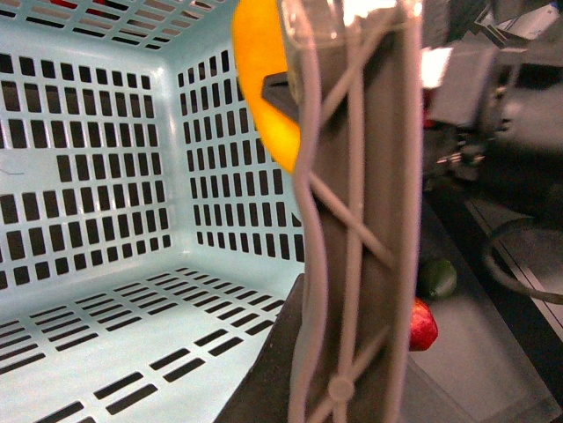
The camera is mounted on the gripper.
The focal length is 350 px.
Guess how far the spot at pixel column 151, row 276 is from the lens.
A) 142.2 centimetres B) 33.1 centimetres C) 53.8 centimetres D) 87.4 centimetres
B
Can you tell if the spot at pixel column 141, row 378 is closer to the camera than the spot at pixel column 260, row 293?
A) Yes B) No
A
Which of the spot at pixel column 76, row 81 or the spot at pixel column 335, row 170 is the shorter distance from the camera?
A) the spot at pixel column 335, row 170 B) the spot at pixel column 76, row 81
A
